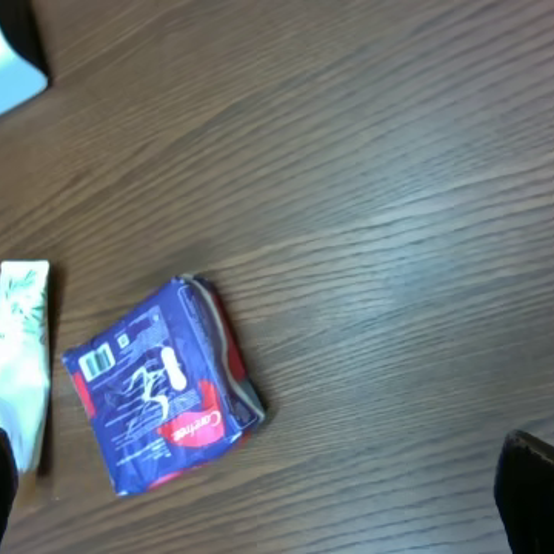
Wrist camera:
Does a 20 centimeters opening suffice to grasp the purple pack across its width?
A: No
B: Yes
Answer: B
